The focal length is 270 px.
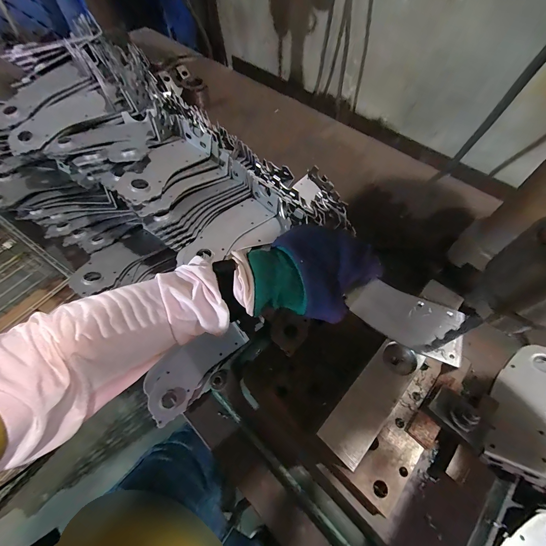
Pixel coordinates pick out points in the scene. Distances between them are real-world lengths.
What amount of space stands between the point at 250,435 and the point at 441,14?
3.895 ft

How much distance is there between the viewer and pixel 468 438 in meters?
0.301

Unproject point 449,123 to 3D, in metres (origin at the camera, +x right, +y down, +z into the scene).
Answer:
(0.618, -0.525, 0.948)

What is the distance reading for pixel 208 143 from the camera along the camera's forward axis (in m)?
0.441

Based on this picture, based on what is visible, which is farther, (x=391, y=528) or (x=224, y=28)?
(x=224, y=28)

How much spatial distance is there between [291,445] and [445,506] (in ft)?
0.597

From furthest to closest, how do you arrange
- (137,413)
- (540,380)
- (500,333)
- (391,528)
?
(137,413) > (500,333) > (540,380) > (391,528)

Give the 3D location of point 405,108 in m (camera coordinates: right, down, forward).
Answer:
(0.490, -0.610, 1.004)

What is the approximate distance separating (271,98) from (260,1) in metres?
0.732

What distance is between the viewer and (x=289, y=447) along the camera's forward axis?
0.359m

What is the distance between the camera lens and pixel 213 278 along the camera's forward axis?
0.846 ft

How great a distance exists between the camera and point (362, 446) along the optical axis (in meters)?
0.231

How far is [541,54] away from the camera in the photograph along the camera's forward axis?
0.389m

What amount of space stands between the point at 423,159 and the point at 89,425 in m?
1.642

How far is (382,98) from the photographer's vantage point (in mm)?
1064

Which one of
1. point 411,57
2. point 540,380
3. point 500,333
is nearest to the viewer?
point 540,380

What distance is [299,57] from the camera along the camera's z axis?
3.976 ft

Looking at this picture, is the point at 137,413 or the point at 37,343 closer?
the point at 37,343

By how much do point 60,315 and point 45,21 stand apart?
155.6cm

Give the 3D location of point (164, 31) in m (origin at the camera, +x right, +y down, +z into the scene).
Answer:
(-0.516, -1.156, 1.293)

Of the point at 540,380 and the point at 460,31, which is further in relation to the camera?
the point at 460,31

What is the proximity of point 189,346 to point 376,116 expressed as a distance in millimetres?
1189

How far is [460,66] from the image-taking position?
0.847m
